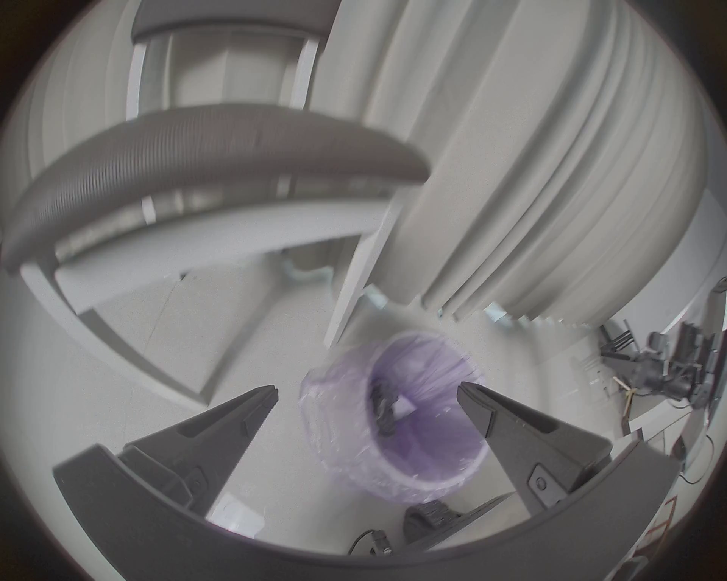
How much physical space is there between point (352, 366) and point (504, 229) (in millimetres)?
474

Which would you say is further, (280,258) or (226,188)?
(280,258)

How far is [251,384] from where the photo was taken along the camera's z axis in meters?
0.370

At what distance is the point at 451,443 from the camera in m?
0.254

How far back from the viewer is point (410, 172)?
0.515 ft

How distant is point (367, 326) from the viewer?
574 millimetres

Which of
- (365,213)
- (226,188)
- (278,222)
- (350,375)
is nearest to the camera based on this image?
(226,188)

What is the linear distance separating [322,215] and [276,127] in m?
0.076

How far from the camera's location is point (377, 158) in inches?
5.15

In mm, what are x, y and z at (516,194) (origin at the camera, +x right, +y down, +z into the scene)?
(354, -222, 347)

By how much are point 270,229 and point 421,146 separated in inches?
12.57

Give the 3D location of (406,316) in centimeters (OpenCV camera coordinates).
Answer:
(15.1, 8.7, 65.0)

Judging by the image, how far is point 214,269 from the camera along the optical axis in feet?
1.689

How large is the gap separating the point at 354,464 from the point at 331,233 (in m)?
0.273

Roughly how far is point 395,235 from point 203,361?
57.7 centimetres

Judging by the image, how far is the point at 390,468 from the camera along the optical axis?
0.175 metres

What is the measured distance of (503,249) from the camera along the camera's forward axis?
1.428ft

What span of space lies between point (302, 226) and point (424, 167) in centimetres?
13.4

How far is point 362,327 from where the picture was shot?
0.567 metres

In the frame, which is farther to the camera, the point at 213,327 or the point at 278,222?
the point at 213,327

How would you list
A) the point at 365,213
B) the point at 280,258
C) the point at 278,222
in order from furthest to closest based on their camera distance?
the point at 280,258 > the point at 365,213 > the point at 278,222

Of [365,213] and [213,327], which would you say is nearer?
[365,213]

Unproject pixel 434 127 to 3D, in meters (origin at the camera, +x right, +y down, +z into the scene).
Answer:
(0.129, -0.292, 0.271)
